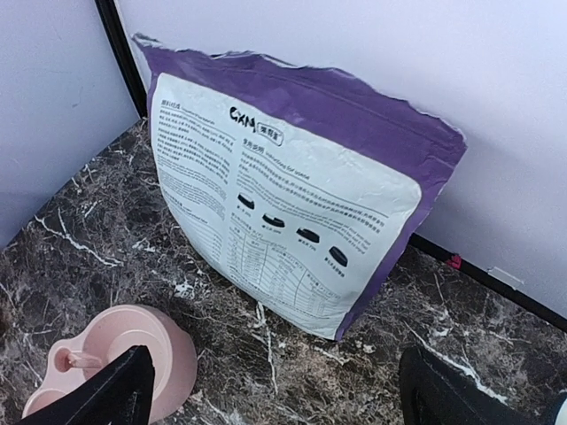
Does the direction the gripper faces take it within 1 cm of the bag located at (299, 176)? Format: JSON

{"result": false}

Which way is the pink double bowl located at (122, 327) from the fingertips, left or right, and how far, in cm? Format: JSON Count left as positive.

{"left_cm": 20.5}

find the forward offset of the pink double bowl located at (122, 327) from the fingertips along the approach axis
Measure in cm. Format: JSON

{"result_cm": 19.0}

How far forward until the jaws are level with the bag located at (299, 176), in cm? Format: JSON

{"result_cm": 12.2}

